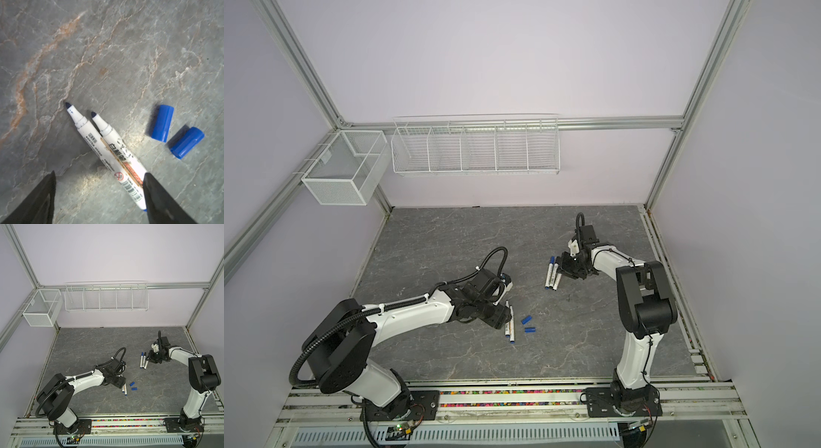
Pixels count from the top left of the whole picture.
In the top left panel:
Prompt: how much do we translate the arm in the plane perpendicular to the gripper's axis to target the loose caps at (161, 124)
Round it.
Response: right 0.07 meters / up 0.02 meters

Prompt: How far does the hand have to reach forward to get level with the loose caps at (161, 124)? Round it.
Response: 0.04 meters

